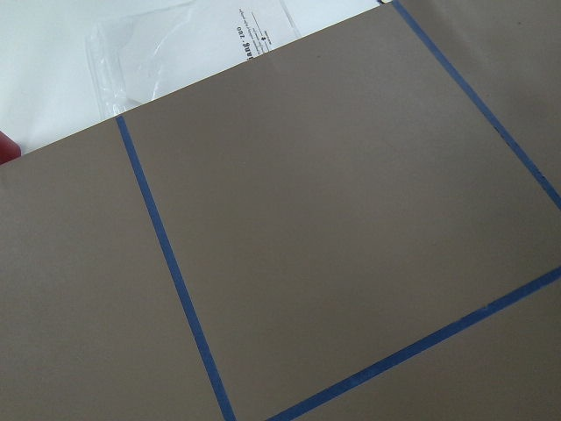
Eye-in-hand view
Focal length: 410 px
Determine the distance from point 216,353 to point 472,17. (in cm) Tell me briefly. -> Roughly 52.3 cm.
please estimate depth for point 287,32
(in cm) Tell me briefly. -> Depth: 67.7 cm.
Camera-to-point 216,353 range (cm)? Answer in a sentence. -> I'd estimate 39.9 cm.
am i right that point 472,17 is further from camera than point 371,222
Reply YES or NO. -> YES.
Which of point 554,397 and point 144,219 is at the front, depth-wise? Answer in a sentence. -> That's point 554,397.
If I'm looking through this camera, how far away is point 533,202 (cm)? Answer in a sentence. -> It's 43.4 cm away.
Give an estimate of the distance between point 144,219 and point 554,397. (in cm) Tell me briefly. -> Approximately 44.0 cm.
